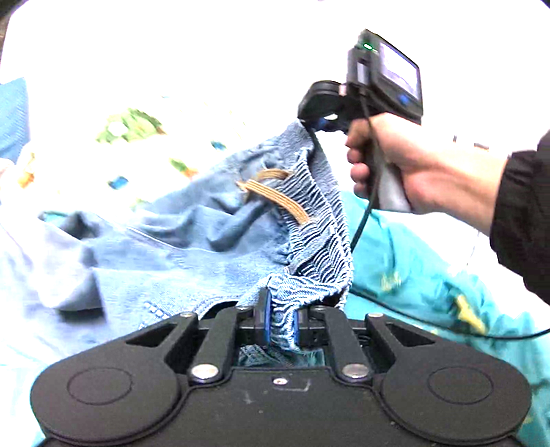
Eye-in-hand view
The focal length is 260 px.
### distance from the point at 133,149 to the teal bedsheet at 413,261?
59.3 centimetres

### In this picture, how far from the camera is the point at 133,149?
47.9 centimetres

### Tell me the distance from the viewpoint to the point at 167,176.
47.6 centimetres

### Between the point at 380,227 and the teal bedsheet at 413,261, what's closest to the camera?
The teal bedsheet at 413,261

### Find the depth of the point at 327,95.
22.5 centimetres

